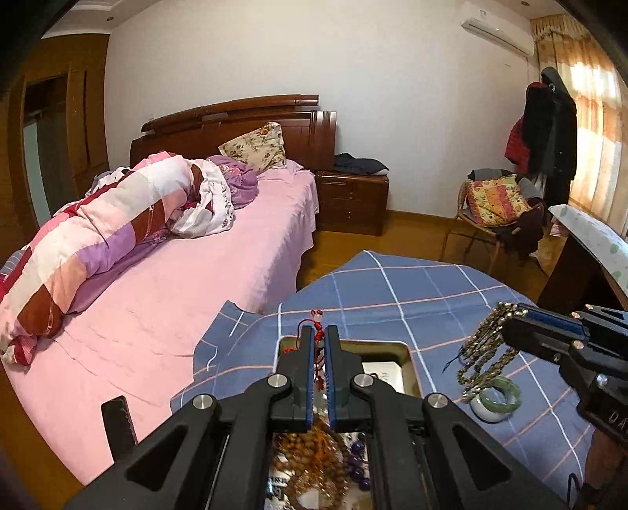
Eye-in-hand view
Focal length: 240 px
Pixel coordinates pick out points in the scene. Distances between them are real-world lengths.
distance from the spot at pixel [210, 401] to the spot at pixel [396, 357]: 0.8 feet
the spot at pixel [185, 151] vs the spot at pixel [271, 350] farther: the spot at pixel [185, 151]
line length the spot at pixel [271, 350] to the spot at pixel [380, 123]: 6.6 feet
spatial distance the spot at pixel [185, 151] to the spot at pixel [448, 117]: 7.6 feet
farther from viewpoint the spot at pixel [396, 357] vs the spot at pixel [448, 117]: the spot at pixel [448, 117]
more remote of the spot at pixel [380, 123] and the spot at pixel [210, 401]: the spot at pixel [380, 123]
